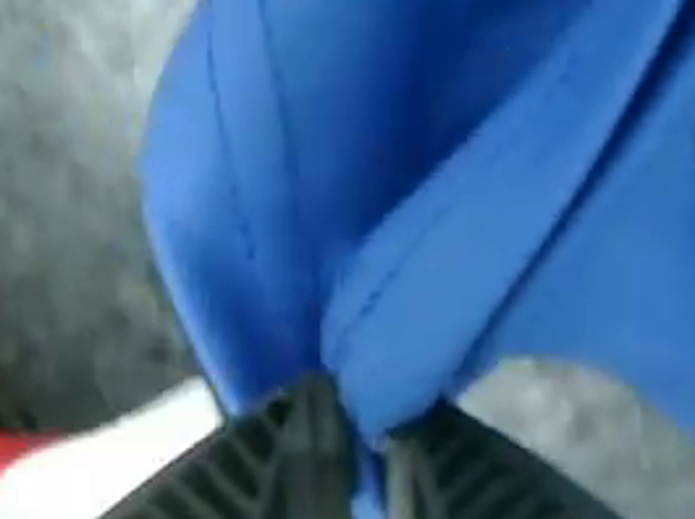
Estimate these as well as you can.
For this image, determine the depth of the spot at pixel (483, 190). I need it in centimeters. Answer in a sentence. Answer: In this image, the depth of the spot at pixel (483, 190) is roughly 12.8 centimeters.
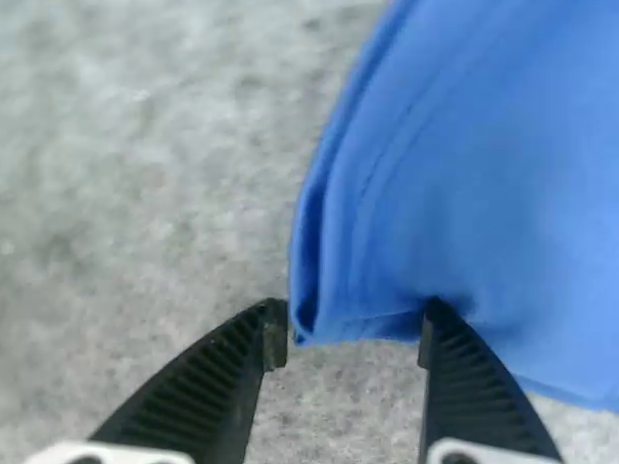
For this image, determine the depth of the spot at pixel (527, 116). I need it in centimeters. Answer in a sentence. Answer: In this image, the depth of the spot at pixel (527, 116) is roughly 12.1 centimeters.
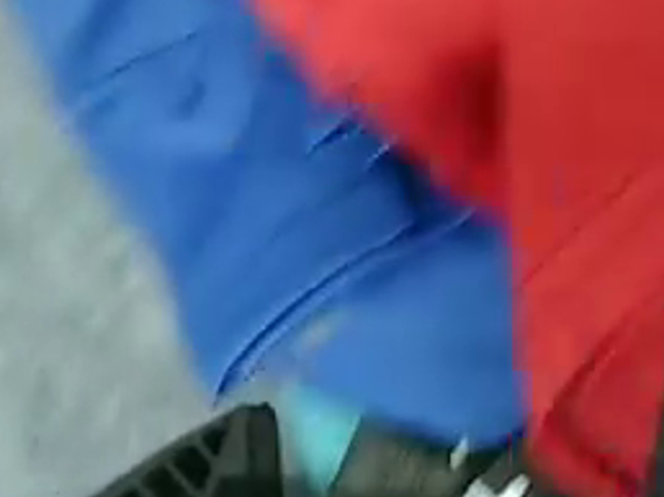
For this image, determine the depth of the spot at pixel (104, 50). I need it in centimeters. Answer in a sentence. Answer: In this image, the depth of the spot at pixel (104, 50) is roughly 29.6 centimeters.
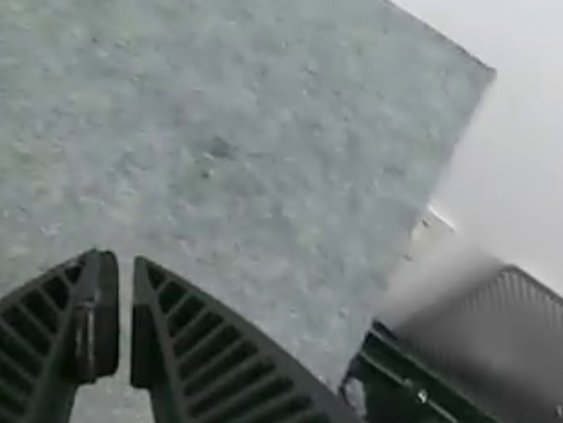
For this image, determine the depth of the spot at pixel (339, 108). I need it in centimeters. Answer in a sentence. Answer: In this image, the depth of the spot at pixel (339, 108) is roughly 45.3 centimeters.
